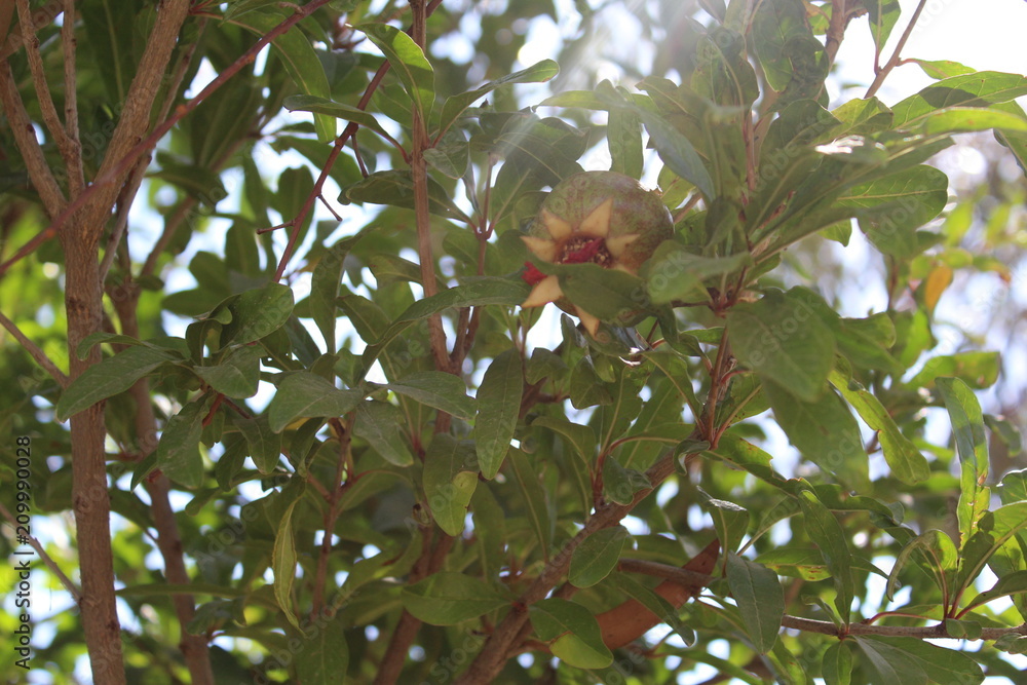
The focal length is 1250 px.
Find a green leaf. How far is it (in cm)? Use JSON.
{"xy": [968, 452], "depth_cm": 51.6}
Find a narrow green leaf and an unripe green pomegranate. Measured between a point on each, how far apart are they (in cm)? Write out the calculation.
Narrow green leaf: at (445, 302), depth: about 45.9 cm
Unripe green pomegranate: at (593, 231), depth: about 44.5 cm
Offset across the image: about 5.9 cm
Depth offset = 45.9 - 44.5 = 1.4 cm
Total distance = sqrt(offset across the image^2 + depth offset^2) = sqrt(5.9^2 + 1.4^2) = 6.1 cm
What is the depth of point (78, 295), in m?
0.52
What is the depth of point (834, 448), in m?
0.40
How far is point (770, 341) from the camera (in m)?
0.39
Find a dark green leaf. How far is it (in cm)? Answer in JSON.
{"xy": [498, 410], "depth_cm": 46.6}
